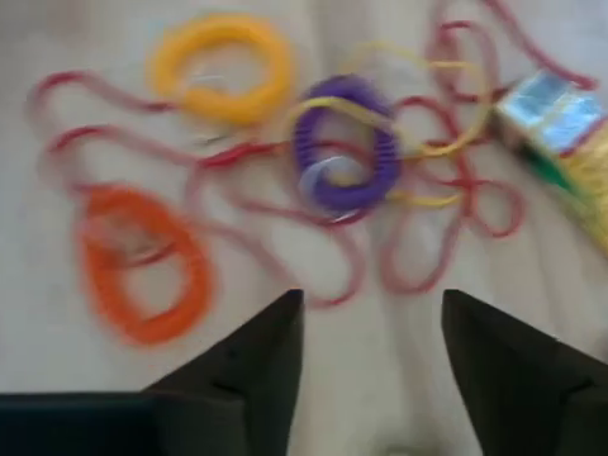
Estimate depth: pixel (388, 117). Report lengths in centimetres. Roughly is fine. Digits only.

17

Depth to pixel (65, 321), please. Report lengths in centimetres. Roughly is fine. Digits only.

16

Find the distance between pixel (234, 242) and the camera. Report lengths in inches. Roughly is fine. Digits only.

6

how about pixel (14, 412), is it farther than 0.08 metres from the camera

No.

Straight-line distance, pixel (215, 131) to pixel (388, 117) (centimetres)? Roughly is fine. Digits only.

7

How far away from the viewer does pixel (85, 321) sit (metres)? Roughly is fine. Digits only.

0.16

